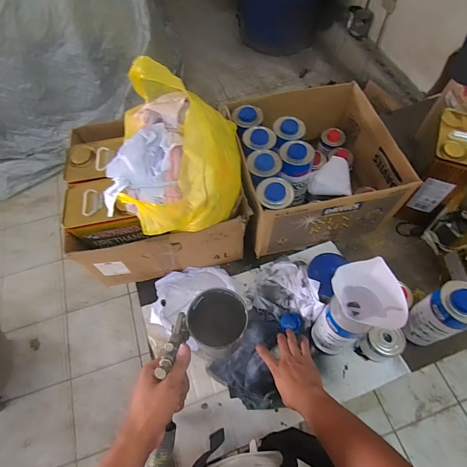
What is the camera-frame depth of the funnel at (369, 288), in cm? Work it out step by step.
Opposite edges: (332, 298), (405, 298)
True size parallel to the image plane: about 12.4 cm
Apparent size = 405 - 332 = 73 px
Focal length: about 310 px
Distance = focal length * true size / apparent size = 310 * 12.4 / 73 = 52.7 cm
